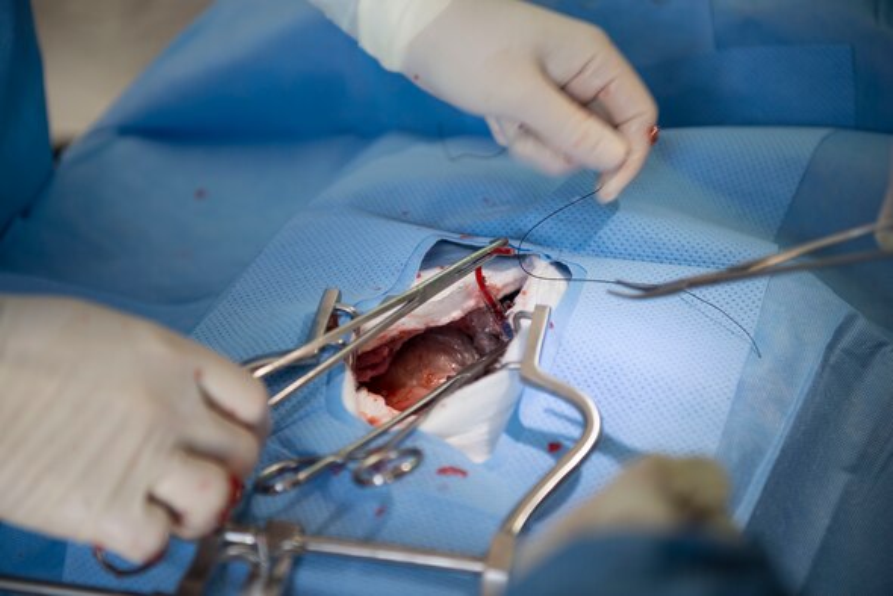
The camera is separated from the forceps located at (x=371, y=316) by 74 cm.
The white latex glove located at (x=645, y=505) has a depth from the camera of 52 cm.
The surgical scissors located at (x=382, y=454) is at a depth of 69 cm.
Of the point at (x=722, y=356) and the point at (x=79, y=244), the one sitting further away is the point at (x=79, y=244).
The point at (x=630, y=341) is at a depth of 75 cm.
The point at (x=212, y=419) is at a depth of 65 cm.
